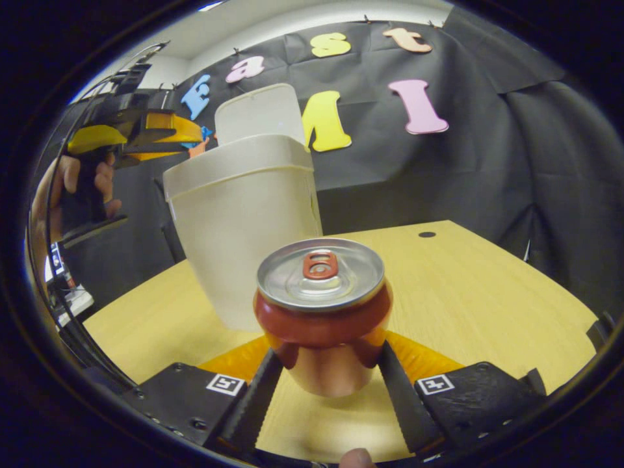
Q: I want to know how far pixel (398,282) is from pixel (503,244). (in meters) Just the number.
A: 0.633
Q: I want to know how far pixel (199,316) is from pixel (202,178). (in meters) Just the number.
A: 0.301
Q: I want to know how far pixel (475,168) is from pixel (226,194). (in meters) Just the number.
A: 0.773
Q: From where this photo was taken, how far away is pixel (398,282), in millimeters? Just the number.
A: 347
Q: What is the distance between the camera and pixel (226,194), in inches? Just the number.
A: 8.7
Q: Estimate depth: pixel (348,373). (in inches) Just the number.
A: 3.5
